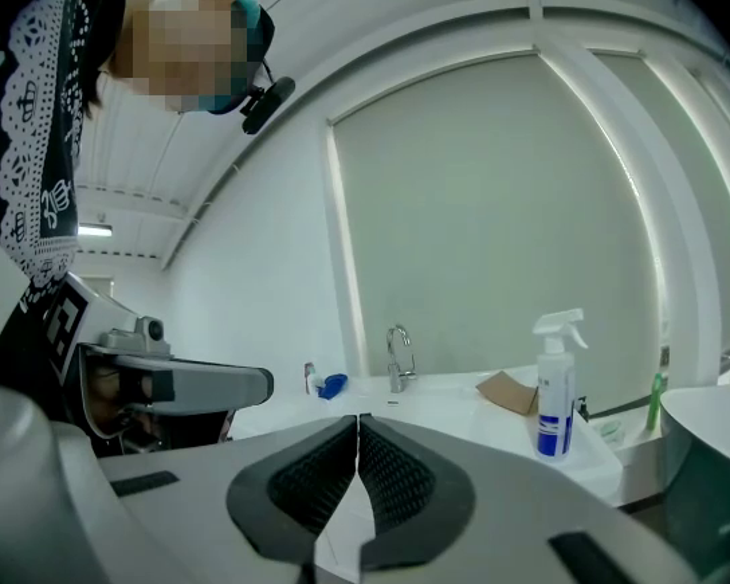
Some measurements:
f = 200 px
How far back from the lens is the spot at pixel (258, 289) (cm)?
125.4 cm

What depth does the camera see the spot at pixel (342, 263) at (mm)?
1057 mm

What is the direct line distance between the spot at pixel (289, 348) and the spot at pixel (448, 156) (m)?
1.344 m

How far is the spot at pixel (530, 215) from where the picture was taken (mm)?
719 mm

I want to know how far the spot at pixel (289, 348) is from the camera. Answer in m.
1.066 m

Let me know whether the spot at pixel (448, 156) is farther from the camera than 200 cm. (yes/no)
no

